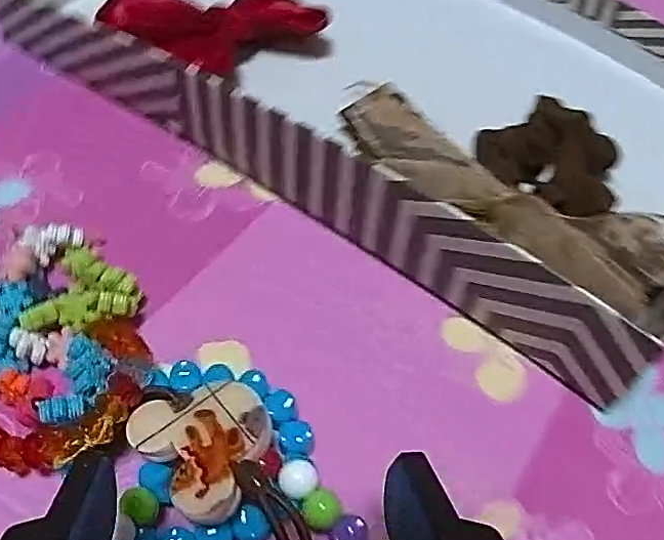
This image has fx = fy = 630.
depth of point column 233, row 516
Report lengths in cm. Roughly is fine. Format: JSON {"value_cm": 14}
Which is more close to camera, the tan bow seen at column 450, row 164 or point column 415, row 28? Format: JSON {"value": "tan bow seen at column 450, row 164"}
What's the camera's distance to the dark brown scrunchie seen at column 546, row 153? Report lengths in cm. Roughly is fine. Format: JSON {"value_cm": 22}
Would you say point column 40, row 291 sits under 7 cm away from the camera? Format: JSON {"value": false}
